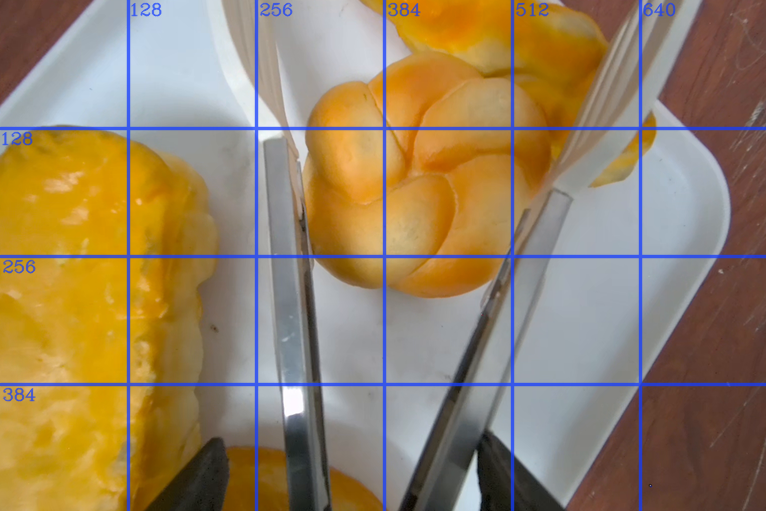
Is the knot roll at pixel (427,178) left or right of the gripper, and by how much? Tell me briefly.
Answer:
Roughly 2.4 centimeters to the right.
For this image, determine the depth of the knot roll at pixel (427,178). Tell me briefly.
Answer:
About 11.8 centimeters from the camera.
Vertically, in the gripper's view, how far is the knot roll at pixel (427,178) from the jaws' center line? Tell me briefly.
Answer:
Around 6.0 centimeters up, I think.
